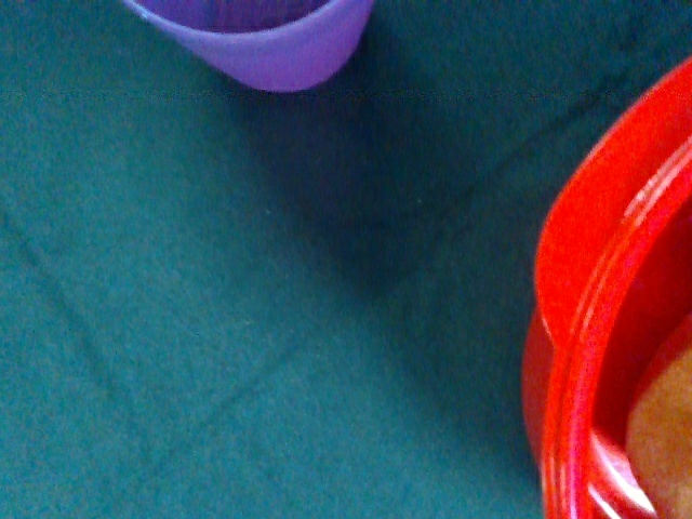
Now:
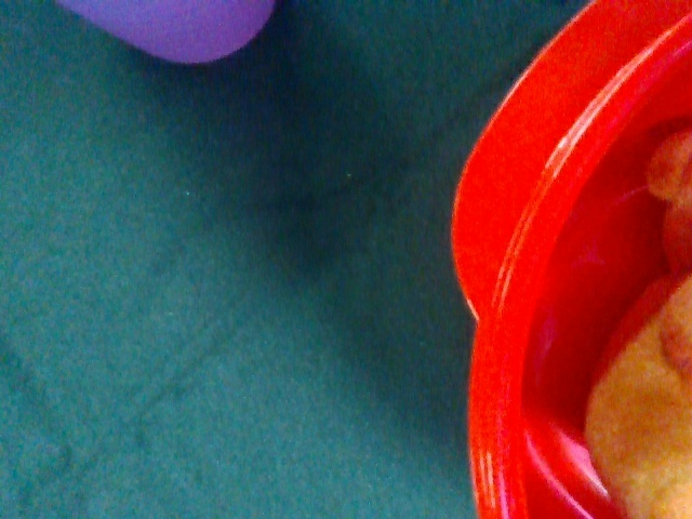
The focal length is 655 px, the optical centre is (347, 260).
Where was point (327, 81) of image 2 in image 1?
[402, 112]
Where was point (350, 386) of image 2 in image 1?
[412, 397]
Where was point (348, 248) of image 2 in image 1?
[415, 268]
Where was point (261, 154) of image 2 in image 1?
[337, 177]
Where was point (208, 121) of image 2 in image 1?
[289, 145]
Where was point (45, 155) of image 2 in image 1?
[137, 170]
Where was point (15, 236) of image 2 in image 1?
[106, 244]
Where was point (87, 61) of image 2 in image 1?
[178, 83]
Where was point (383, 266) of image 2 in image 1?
[447, 287]
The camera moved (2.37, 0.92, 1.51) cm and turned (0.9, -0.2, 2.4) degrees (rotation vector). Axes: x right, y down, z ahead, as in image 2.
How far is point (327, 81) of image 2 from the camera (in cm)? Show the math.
Same point in image 1: (402, 112)
Lens distortion: small
Corrected for the turn = (402, 112) rotated by (-0.9, 0.2, -2.4) degrees = (398, 121)
Parallax in x = 398 − 327 = 71 px
Pixels from centre = 398 − 347 = 51 px
Depth = (focal length × move right − pixels from centre × move ahead) / parallax = (655 × 2.37 − 51 × 1.51) / 71 = (1552.35 − 77.01) / 71 = 1475.34 / 71 = 20.8 cm
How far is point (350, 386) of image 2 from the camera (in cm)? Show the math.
Same point in image 1: (412, 397)
Lens distortion: small
Corrected for the turn = (412, 397) rotated by (-0.9, 0.2, -2.4) degrees = (420, 405)
Parallax in x = 420 − 350 = 70 px
Pixels from centre = 420 − 347 = 73 px
Depth = (focal length × move right − pixels from centre × move ahead) / parallax = (655 × 2.37 − 73 × 1.51) / 70 = (1552.35 − 110.23) / 70 = 1442.12 / 70 = 20.6 cm
